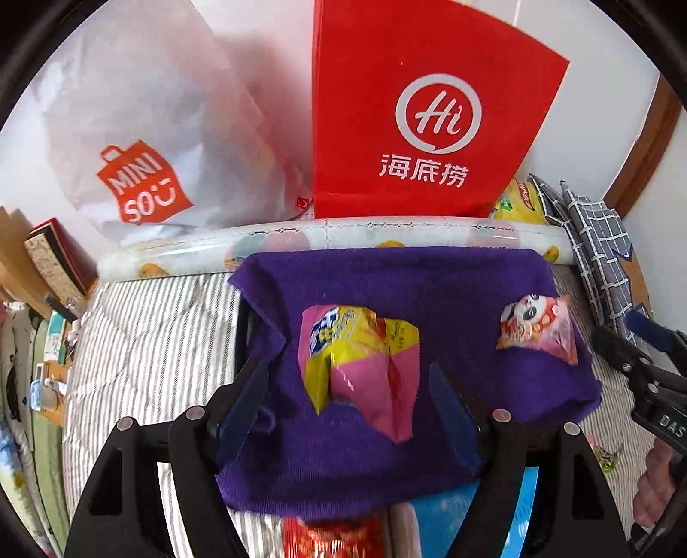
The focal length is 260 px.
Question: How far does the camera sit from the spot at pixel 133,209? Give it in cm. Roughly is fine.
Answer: 19 cm

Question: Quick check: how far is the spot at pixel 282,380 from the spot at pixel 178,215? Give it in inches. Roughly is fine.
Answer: 7 in

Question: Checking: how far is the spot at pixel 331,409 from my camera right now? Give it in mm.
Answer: 188 mm

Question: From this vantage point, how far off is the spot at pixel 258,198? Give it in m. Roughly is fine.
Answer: 0.24 m

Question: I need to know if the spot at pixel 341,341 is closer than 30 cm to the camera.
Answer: yes

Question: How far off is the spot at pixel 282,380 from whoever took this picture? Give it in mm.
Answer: 196 mm

